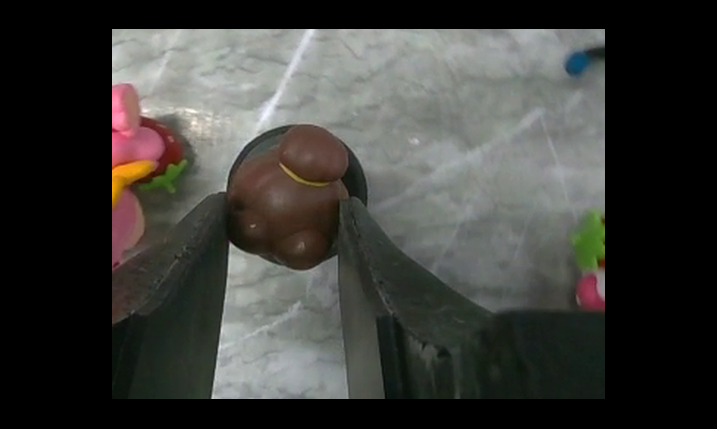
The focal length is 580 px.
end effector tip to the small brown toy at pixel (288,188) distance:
1.0 cm
